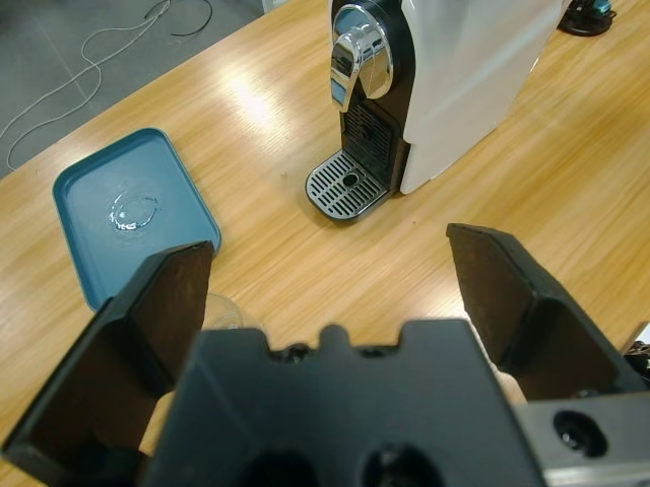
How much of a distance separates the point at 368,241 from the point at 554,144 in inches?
10.91

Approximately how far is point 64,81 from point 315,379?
235.6cm

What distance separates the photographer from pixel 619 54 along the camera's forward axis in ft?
1.424

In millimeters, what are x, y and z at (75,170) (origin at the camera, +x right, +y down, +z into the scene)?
(-356, -128, 415)

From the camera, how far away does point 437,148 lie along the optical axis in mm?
319

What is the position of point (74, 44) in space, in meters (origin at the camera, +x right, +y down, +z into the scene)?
(-1.515, -1.291, 1.706)

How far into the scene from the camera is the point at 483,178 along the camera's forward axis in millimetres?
378

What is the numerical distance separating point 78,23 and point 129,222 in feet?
7.821

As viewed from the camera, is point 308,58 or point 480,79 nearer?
point 480,79

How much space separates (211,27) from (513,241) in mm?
2135

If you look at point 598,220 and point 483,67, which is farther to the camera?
point 598,220

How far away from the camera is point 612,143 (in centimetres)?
38.2

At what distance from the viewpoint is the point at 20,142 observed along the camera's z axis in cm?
146.8

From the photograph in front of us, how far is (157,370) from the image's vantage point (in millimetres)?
83

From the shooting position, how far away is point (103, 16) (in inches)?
69.81

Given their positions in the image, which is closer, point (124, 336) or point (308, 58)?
point (124, 336)

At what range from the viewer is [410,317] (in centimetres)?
33.4

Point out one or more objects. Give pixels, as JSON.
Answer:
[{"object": "glass", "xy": [225, 314]}]
